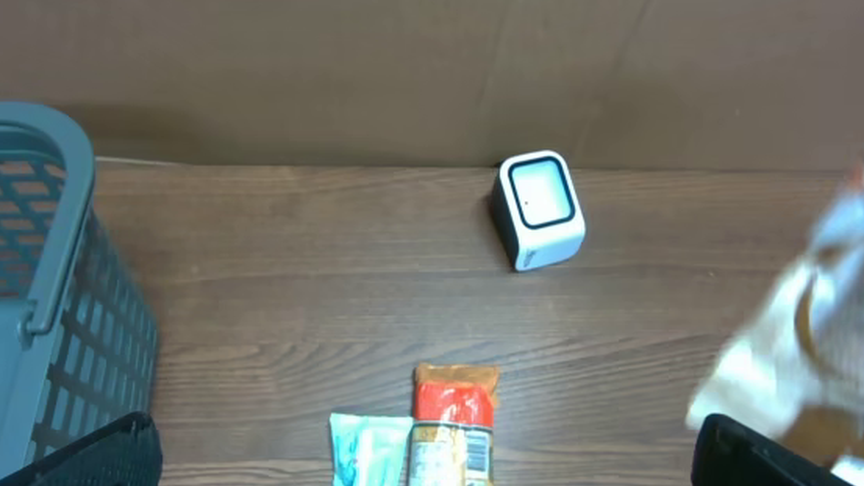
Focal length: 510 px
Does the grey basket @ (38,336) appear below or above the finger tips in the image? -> The grey basket @ (38,336) appears above the finger tips in the image.
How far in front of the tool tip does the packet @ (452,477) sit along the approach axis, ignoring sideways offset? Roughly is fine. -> The fingertips would come level with the packet @ (452,477) after a forward move of 28 centimetres.
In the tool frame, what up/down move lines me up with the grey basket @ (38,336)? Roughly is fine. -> The gripper's vertical error to the grey basket @ (38,336), expressed in its own frame, is 10 centimetres down.
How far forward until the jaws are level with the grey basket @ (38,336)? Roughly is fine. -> Counting only the direction the gripper points, the grey basket @ (38,336) is ahead of the jaw tips by 18 centimetres.
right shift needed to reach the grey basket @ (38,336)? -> no
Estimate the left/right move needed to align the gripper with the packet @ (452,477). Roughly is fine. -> Relative to the jaws, the side-to-side position of the packet @ (452,477) is 3 centimetres right.
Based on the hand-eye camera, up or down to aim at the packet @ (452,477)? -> To aim directly at the packet @ (452,477), the end effector must shift, in its own camera frame, down.
